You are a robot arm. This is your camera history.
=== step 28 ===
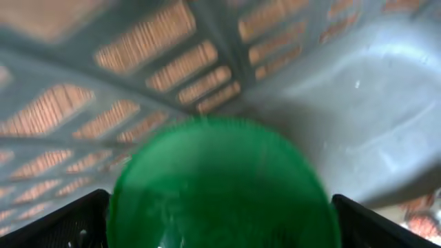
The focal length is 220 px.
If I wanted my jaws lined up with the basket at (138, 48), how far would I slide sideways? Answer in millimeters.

Left: 21 millimeters.

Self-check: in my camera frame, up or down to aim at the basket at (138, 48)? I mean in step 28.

Up.

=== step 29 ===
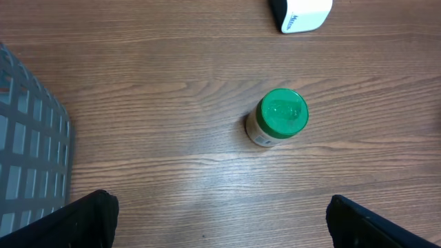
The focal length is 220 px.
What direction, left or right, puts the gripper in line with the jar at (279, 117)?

Right.

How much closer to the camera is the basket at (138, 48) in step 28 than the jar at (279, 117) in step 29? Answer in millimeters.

227 millimeters.

